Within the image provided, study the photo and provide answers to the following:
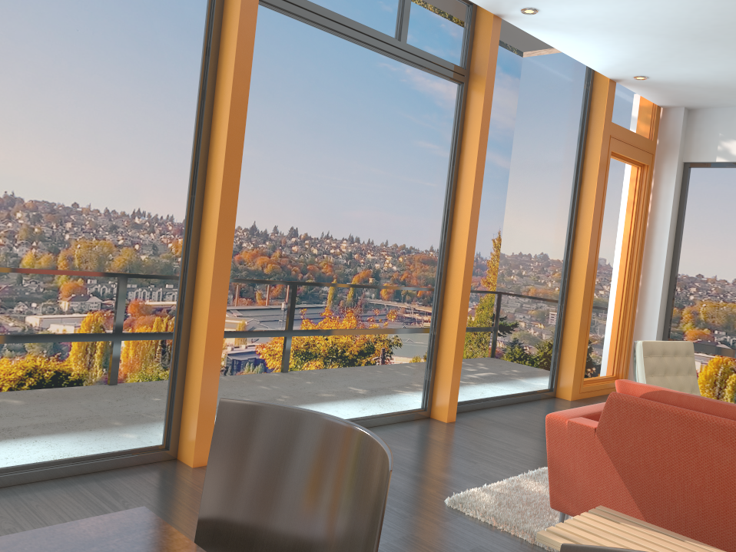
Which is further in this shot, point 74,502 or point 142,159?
point 142,159

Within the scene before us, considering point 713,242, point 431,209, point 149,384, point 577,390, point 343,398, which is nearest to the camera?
point 149,384

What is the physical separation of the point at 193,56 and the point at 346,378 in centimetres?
232

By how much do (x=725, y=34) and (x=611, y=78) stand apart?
154 cm

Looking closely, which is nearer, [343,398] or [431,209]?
[343,398]

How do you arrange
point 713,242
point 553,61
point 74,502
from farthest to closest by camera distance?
point 713,242
point 553,61
point 74,502

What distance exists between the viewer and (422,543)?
3.07m

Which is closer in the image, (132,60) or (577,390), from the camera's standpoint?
(132,60)

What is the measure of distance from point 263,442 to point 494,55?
448cm

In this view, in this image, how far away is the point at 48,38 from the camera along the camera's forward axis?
10.2 ft

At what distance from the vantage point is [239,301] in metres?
4.03

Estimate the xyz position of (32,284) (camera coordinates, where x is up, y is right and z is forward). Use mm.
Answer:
(-39, -1571, 3201)

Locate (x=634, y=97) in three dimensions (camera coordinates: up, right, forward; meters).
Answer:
(1.90, 2.83, 7.17)

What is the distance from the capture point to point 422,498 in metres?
3.62

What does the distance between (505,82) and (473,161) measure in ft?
3.05

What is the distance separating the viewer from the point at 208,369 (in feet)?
12.2

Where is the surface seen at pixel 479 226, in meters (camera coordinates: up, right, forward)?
(0.41, 0.92, 5.62)

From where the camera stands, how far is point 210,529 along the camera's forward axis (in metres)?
1.38

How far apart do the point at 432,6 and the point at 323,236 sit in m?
1.93

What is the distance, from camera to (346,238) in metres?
4.58

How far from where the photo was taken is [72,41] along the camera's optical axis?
3198mm

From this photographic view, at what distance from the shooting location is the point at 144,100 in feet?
11.4

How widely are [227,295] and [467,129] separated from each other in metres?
2.50
